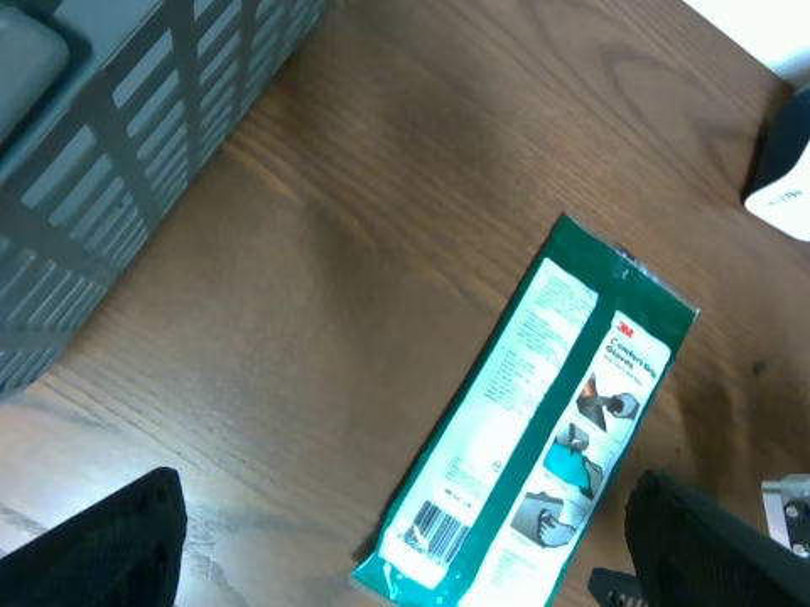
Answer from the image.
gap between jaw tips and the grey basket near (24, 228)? 0.126 m.
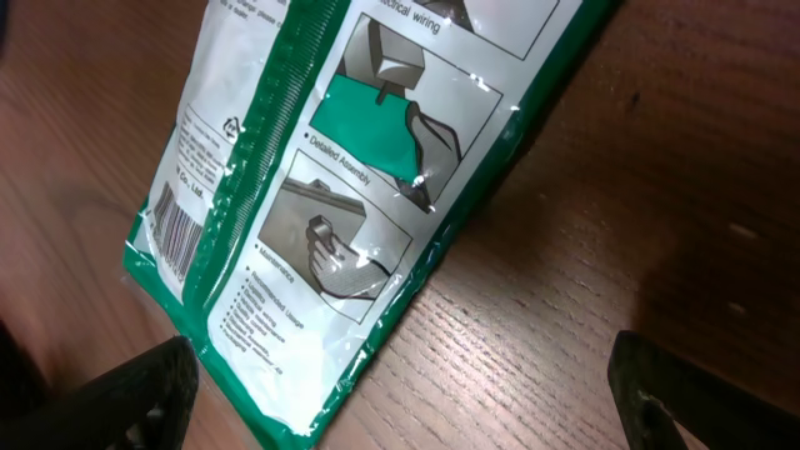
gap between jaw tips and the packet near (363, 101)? 0.078 m.
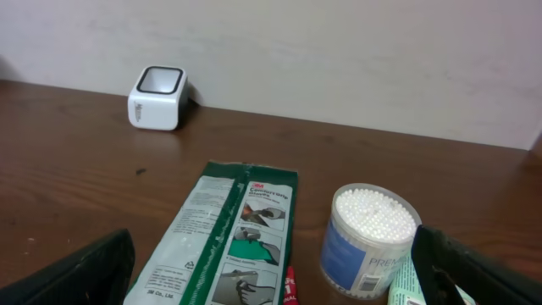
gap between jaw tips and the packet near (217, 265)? 0.184 m.
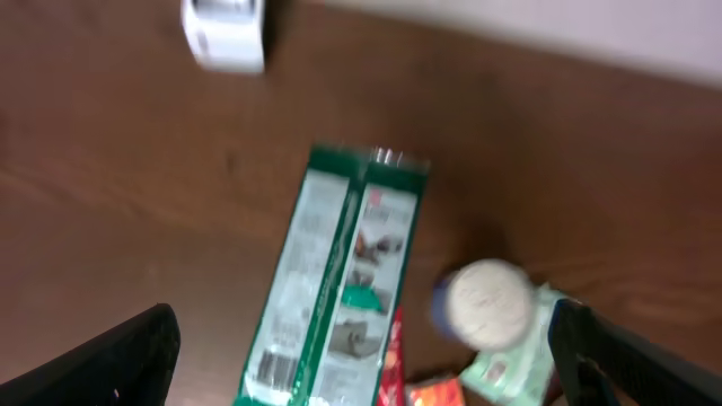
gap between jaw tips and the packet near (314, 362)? 0.299 m.
